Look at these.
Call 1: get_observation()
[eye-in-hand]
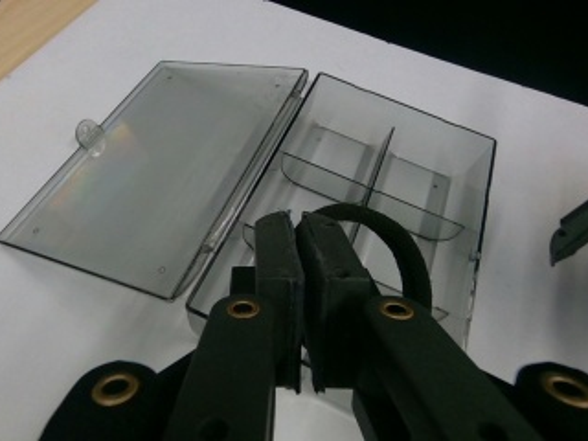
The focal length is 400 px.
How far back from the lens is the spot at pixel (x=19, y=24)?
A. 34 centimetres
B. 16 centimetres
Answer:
A
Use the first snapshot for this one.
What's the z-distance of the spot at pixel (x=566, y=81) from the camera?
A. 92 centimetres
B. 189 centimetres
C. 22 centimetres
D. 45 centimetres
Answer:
D
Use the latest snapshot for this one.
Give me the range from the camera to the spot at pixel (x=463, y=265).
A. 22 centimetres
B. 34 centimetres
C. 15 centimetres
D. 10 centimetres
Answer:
A
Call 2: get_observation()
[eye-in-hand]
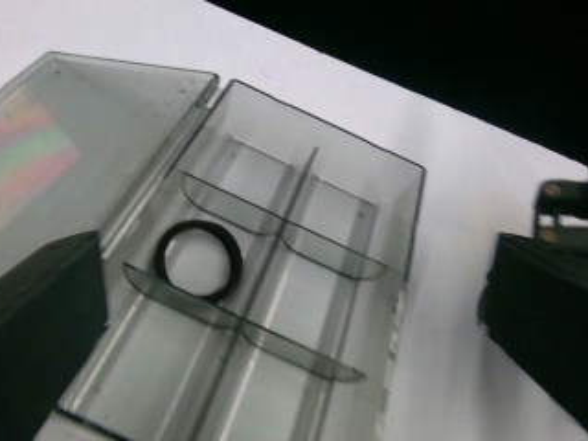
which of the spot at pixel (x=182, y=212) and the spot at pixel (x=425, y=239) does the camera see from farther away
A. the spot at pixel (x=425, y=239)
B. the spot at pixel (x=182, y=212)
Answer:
A
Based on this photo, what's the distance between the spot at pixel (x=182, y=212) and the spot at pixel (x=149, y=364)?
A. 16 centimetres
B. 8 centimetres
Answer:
B
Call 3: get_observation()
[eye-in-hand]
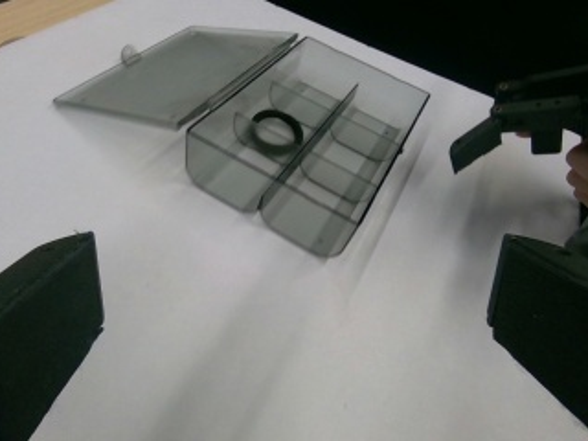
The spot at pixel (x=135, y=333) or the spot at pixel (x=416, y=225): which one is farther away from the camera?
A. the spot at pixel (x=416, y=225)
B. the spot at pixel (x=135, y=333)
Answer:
A
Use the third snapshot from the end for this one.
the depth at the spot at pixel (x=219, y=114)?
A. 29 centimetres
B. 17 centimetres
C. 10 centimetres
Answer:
A
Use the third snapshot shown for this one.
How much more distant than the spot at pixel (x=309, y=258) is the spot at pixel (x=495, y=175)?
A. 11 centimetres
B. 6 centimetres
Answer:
A
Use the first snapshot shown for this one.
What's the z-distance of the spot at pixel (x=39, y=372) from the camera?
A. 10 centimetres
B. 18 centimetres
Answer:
B
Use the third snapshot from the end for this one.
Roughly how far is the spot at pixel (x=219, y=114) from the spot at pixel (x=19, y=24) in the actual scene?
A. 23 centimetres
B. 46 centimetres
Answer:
A
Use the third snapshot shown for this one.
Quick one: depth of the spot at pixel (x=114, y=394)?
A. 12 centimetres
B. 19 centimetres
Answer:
B
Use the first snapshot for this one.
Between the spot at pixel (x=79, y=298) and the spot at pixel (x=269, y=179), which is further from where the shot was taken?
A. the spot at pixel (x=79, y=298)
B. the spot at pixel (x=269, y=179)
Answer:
B
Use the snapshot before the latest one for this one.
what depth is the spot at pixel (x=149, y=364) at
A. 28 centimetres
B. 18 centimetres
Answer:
B
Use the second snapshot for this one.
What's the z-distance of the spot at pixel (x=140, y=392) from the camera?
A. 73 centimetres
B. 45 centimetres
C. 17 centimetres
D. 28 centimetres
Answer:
C
